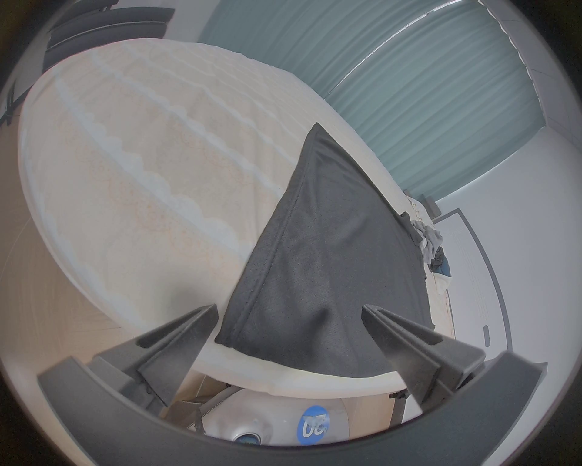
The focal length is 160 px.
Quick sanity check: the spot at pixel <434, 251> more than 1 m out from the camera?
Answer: no
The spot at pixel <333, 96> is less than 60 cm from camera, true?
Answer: no
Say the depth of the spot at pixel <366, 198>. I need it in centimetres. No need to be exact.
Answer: That's 33 cm.
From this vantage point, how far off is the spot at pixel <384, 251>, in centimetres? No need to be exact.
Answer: Roughly 26 cm from the viewpoint.
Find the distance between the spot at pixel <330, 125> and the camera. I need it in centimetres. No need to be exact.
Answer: Its depth is about 51 cm.
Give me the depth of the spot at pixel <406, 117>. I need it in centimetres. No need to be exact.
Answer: The camera is 104 cm from the spot at pixel <406, 117>.
